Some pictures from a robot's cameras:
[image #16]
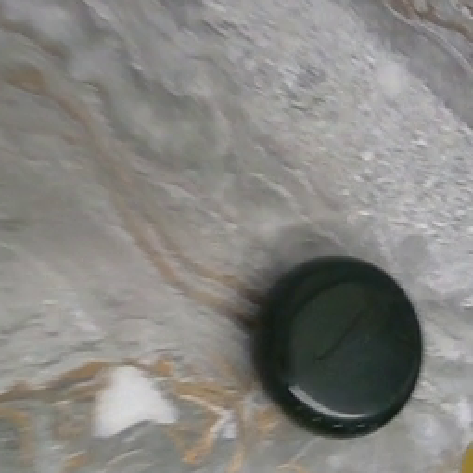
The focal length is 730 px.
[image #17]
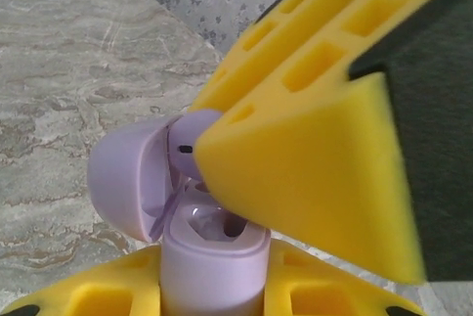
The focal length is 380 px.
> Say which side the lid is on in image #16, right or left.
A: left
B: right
B
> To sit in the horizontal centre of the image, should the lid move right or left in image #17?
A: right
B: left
A
